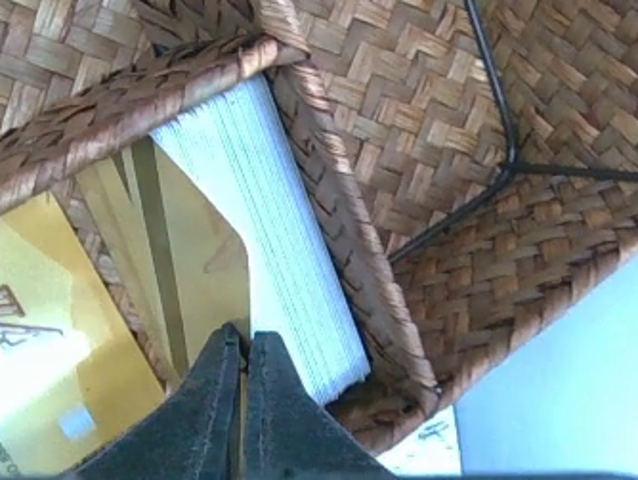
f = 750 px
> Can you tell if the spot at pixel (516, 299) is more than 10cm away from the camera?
Yes.
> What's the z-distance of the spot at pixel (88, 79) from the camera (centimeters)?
Roughly 20.2cm.
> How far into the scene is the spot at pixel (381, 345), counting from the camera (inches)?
Roughly 7.5in.
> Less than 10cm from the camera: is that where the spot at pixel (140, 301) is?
No.
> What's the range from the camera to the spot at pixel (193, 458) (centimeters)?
Roughly 8.3cm.
